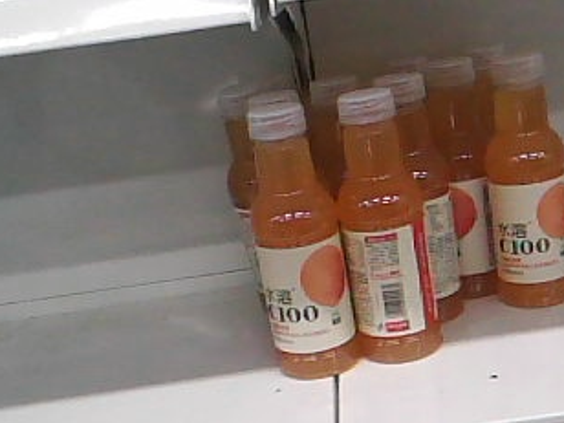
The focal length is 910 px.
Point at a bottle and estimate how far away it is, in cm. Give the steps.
Pixel: (379, 202)
Edge pixels: (364, 90), (402, 360)
Span in the image = sqrt((402 - 364)**2 + (360 - 90)**2) = 273 px
Actual span ~ 19.6 cm
Depth = focal length * actual span / span in the image = 910 * 19.6 / 273 = 65.3 cm
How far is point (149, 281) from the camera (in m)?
0.880
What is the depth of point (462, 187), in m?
0.730
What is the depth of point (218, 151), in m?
0.844
